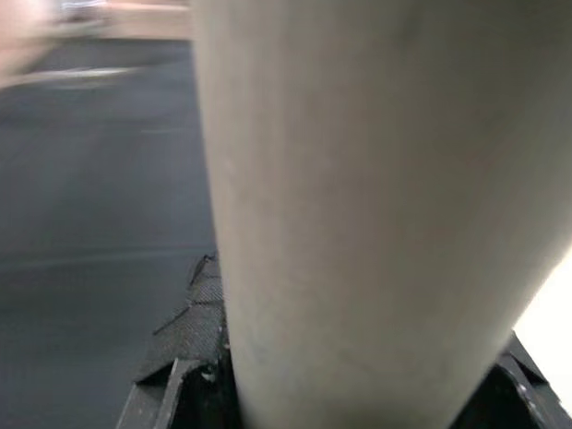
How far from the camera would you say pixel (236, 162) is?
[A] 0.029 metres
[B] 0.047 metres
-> B
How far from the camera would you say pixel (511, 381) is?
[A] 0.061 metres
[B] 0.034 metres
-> A
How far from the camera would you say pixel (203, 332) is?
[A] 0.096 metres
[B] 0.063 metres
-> B
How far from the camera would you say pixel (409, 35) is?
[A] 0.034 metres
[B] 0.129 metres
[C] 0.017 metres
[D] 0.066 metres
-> A
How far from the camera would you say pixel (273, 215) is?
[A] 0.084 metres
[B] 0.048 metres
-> B
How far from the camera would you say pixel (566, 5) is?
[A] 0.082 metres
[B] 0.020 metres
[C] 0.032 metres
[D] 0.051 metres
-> C
